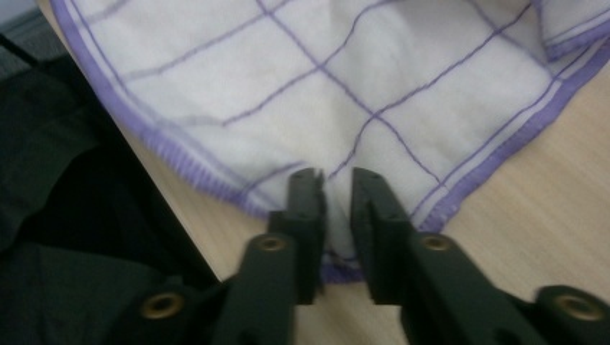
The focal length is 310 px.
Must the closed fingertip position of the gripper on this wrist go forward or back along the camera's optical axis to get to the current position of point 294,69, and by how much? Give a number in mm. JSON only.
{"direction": "forward", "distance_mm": 21}

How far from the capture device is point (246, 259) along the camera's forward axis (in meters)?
0.06

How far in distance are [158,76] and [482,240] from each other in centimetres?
14.7

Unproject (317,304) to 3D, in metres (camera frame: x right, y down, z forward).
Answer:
(0.005, 0.046, 0.109)

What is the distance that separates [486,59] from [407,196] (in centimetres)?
9.3

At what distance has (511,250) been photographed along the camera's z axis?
113 millimetres

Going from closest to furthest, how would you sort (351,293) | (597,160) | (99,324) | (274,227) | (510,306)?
(510,306) < (274,227) < (351,293) < (597,160) < (99,324)

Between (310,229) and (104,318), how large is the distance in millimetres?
186

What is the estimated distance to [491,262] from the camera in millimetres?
112

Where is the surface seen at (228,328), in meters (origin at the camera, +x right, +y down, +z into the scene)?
(-0.012, 0.024, 0.048)

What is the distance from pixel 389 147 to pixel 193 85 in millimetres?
87

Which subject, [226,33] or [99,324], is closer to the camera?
[226,33]

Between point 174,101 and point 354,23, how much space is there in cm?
8.9

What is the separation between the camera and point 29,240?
0.21 meters

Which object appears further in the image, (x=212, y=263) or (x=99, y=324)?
(x=99, y=324)

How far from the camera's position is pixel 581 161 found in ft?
0.41

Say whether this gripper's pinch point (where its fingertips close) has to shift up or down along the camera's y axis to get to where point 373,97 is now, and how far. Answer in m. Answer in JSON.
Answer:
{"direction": "up", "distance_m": 0.039}

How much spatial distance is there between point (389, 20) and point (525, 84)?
0.07m

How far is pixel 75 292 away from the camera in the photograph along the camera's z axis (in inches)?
7.69

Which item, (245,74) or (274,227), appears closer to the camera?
(274,227)

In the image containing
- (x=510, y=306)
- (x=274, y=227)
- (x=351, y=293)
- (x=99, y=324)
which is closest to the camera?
(x=510, y=306)

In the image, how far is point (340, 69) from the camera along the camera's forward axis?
134mm

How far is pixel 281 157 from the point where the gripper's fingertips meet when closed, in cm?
2.2

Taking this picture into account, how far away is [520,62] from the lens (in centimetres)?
14.5

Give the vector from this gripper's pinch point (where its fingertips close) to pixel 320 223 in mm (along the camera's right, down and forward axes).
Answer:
(-5, 6, -34)

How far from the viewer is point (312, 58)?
13.4cm

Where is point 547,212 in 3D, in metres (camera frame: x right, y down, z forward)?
(0.093, 0.015, 0.118)
